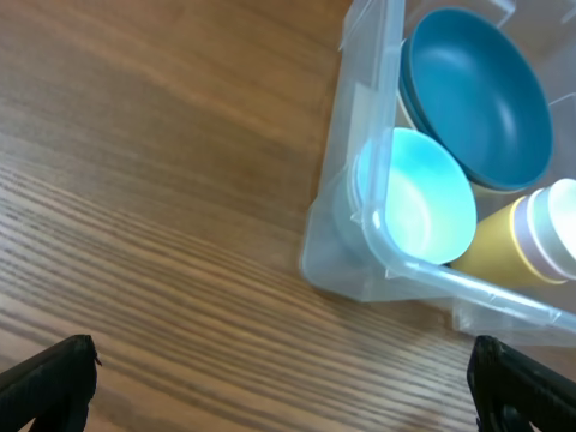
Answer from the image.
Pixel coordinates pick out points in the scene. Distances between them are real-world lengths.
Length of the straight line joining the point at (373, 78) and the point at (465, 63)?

The point at (373, 78) and the point at (465, 63) sit about 23.8 centimetres from each other.

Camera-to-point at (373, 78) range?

Along the camera's viewing axis, the point at (373, 78) is 27.7 centimetres out.

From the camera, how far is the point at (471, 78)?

Seen from the camera, the point at (471, 78) lies at a depth of 45.3 centimetres.

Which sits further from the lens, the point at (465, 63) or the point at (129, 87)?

Between the point at (129, 87) and the point at (465, 63), the greater distance from the camera belongs to the point at (465, 63).

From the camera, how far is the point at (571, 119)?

The photo places the point at (571, 119) at a depth of 41.8 centimetres.

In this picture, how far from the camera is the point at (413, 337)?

The estimated depth of the point at (413, 337) from the camera is 34.9 centimetres.

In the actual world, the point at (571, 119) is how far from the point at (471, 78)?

The straight-line distance between the point at (571, 119) and the point at (471, 78) is 11.4 centimetres.

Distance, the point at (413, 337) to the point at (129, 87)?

Going straight from the point at (413, 337) to the point at (129, 87) covers 33.0 centimetres.

